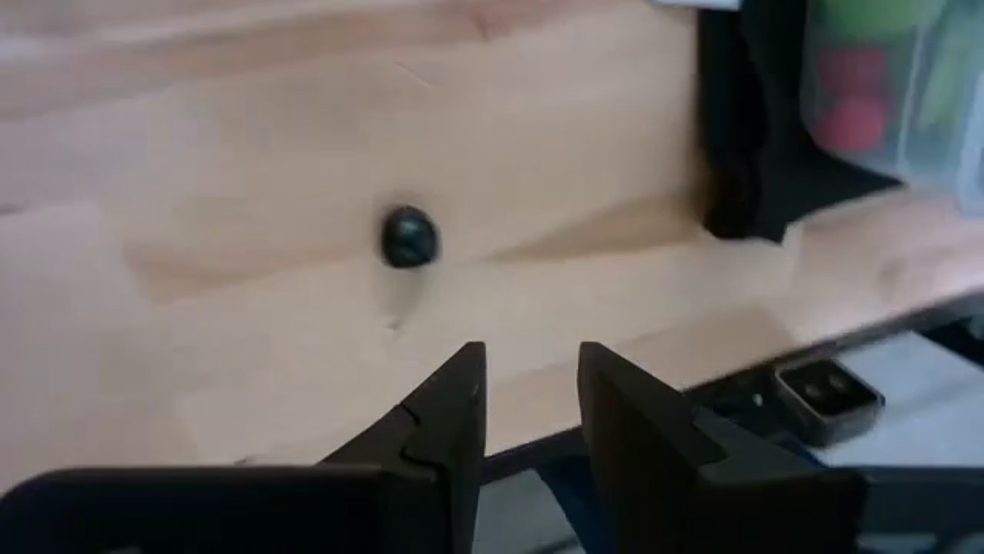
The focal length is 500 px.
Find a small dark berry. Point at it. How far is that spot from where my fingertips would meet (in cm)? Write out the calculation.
Where the fingertips would meet: pixel (541, 368), depth ≈ 11.0 cm
Small dark berry: pixel (409, 236), depth ≈ 19.2 cm
Forward = object depth − fingertip depth = 19.2 − 11.0 = 8.2 cm
Right of the fingertips ≈ -4.3 cm
Down from the fingertips ≈ -3.6 cm
Distance = √(forward² + right² + down²) = √(8.2² + (-4.3)² + (-3.6)²) = 9.9 cm
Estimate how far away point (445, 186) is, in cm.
21.1
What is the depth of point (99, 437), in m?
0.219
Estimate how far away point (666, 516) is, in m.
0.065
